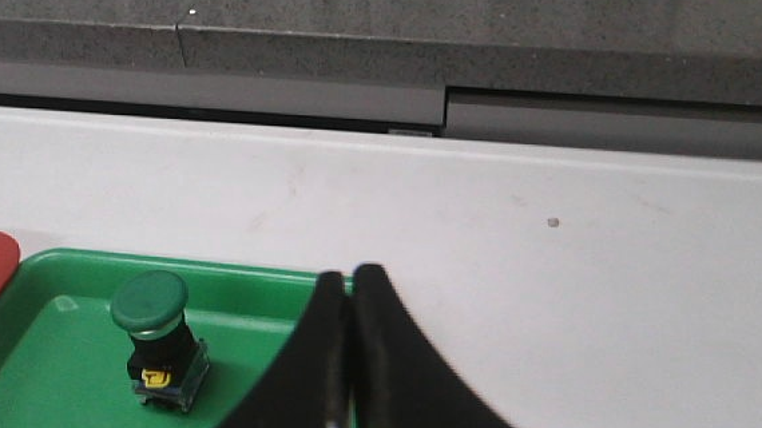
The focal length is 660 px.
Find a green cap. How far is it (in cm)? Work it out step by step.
Position in the image: (149, 301)
Edges: (116, 291), (181, 313)
Size in pixels = √((181 - 116)² + (313 - 291)²) = 69 px
True size ≈ 3.8 cm
Depth = focal length × true size / size in pixels = 660 × 3.8 / 69 = 36.3 cm
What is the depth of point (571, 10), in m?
0.54
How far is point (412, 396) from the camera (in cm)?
7.4
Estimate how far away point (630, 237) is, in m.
0.47
